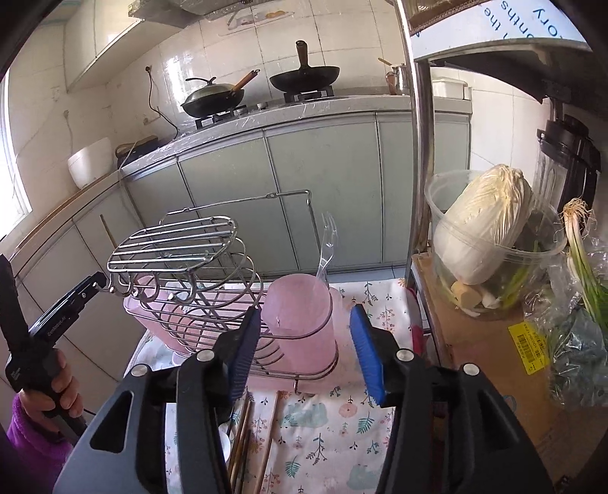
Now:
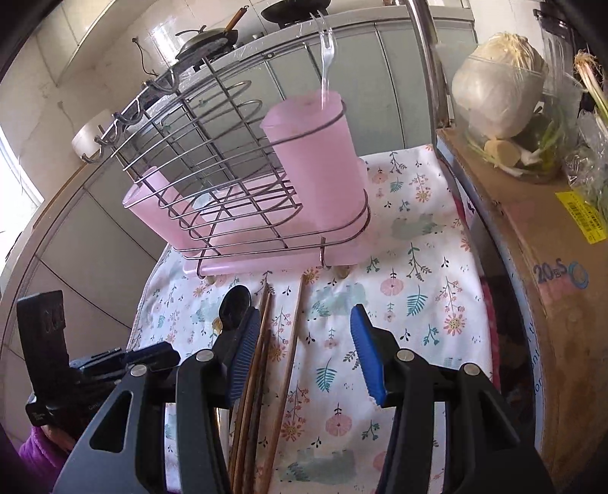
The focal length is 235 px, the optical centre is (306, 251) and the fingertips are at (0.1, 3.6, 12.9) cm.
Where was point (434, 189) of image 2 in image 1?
[397, 327]
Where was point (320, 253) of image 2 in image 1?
[294, 383]
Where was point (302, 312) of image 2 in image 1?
[276, 420]
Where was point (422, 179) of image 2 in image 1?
[389, 315]
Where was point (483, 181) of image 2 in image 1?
[442, 322]
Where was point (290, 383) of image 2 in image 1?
[266, 469]
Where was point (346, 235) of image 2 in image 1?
[316, 376]
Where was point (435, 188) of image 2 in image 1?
[398, 325]
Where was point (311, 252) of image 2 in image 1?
[287, 380]
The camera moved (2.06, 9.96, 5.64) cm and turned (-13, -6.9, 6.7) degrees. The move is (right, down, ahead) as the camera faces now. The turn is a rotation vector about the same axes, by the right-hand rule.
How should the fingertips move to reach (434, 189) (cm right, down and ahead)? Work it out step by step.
Same point in image 1: (397, 327)
Lens distortion: too large to triangulate
Depth ≈ 25.6 cm
Right of the camera ≈ 16.1 cm
Down from the camera ≈ -7.7 cm
Offset = (right, down, depth) - fingertips = (16.1, -7.7, 25.6) - (0.1, 3.6, 12.9) = (16.0, -11.3, 12.7) cm
Between the fingers? no
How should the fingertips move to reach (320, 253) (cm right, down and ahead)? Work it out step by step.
Same point in image 1: (294, 383)
Lens distortion: too large to triangulate
Depth ≈ 23.1 cm
Right of the camera = (x - centre x) * depth / focal length = (320 - 306) * 23.1 / 235 = 1.4 cm
Down from the camera = (y - centre y) * depth / focal length = (253 - 251) * 23.1 / 235 = 0.2 cm
Offset = (right, down, depth) - fingertips = (1.4, 0.2, 23.1) - (0.1, 3.6, 12.9) = (1.3, -3.4, 10.2) cm
Between the fingers? no
